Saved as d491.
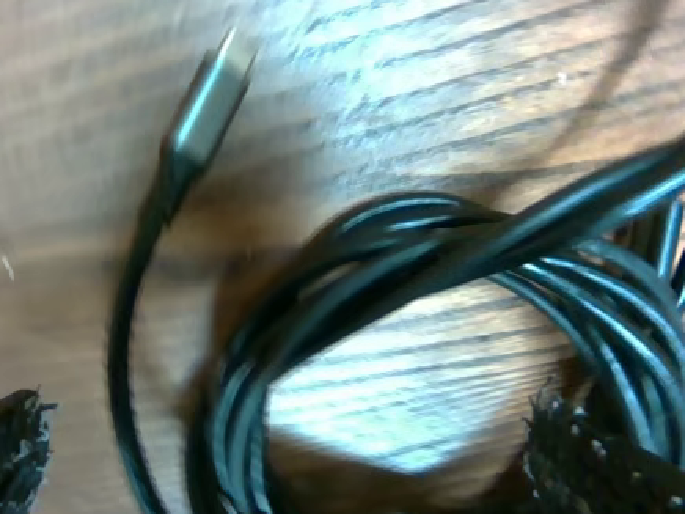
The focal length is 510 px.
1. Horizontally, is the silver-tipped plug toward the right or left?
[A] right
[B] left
B
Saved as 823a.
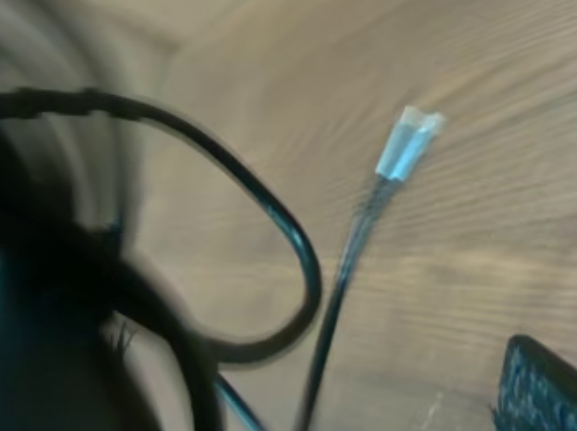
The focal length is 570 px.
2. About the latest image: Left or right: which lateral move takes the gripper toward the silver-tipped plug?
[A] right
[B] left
A
